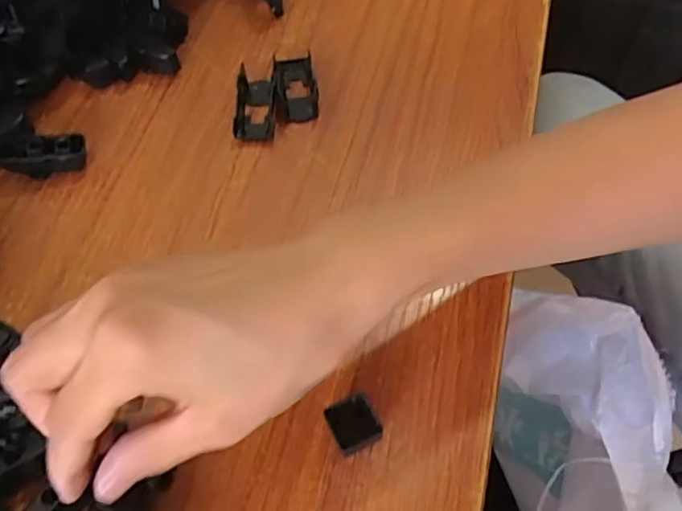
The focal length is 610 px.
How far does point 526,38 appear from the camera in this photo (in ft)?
1.32

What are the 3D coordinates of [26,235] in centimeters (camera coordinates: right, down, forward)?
(-17.0, -1.1, 32.8)

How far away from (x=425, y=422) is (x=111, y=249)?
0.601 feet

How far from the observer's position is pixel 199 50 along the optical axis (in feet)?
1.30

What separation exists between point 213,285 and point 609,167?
0.16 metres

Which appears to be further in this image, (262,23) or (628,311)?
(262,23)

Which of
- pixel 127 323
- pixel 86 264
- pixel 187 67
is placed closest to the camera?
pixel 127 323

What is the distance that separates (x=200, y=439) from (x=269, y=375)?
0.03m

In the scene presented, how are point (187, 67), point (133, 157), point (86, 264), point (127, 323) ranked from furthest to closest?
point (187, 67) > point (133, 157) > point (86, 264) > point (127, 323)

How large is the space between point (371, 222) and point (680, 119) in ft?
0.45

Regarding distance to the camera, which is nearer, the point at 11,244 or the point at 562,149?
the point at 562,149

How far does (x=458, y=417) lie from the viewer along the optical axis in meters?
0.27

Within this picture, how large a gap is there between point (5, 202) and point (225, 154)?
12.4 cm

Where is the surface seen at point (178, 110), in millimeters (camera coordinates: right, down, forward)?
(-99, -89, 371)

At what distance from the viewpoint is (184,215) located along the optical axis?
0.33 m

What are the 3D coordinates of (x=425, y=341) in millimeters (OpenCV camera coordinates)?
(40, 41, 287)

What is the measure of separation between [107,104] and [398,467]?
277mm

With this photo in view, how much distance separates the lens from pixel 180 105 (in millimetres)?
373

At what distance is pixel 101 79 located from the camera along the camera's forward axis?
0.38 meters

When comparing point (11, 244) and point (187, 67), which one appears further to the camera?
point (187, 67)

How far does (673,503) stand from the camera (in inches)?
12.25

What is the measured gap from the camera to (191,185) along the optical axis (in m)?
0.34

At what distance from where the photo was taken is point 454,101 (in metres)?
0.37
